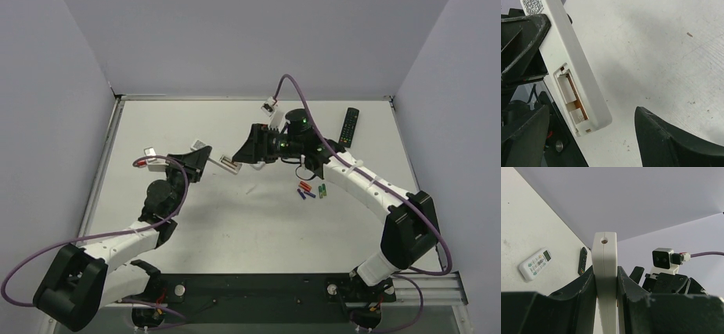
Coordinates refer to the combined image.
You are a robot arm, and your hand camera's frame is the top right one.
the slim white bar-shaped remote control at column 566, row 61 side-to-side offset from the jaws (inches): left by 0.8
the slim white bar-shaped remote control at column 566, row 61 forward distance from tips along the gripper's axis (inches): 1.5
